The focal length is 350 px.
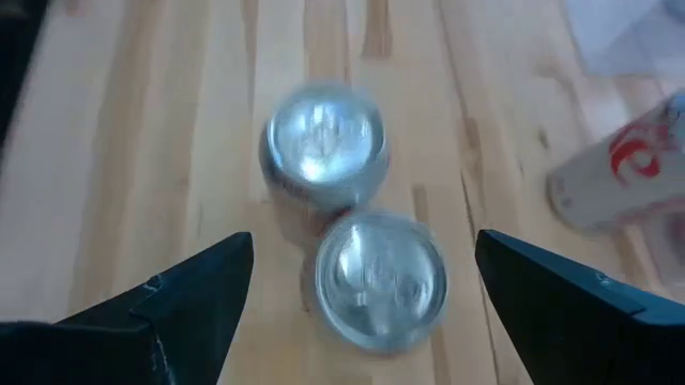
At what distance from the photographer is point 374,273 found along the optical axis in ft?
0.47

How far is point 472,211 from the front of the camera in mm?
287

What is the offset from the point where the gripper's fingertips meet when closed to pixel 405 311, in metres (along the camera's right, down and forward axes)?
(0.015, 0.029, 0.029)

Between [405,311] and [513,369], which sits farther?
[513,369]

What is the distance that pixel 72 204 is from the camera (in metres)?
0.26

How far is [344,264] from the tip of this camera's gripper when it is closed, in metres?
0.04

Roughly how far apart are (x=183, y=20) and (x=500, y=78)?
1.022 ft

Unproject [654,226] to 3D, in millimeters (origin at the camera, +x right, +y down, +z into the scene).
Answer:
(269, 29, 294)

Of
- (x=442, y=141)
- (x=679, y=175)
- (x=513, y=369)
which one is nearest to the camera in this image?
(x=679, y=175)

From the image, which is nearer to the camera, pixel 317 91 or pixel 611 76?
pixel 317 91

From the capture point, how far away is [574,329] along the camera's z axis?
2.90 inches

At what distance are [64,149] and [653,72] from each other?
559mm

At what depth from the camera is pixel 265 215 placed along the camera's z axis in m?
0.27

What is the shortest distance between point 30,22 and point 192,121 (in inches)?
7.04

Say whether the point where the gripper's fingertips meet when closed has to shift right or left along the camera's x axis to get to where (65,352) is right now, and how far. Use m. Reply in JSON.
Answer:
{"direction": "left", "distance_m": 0.044}

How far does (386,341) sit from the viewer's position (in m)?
0.13

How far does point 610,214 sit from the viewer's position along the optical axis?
0.810 feet

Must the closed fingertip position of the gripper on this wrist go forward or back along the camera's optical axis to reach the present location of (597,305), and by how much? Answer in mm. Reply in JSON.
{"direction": "back", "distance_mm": 42}

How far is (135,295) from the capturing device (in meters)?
0.07

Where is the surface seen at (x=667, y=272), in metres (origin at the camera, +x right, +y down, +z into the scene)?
(0.267, 0.066, 0.281)

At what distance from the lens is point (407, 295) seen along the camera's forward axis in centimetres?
14.1

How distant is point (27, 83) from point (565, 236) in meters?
0.47

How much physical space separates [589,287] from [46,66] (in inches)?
15.87

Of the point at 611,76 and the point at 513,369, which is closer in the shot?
the point at 513,369

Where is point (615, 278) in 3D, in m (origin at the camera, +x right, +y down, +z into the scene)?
(0.222, 0.070, 0.277)

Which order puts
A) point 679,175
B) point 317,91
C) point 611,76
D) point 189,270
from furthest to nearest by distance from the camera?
point 611,76
point 679,175
point 317,91
point 189,270

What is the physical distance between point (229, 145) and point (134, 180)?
7.8 centimetres
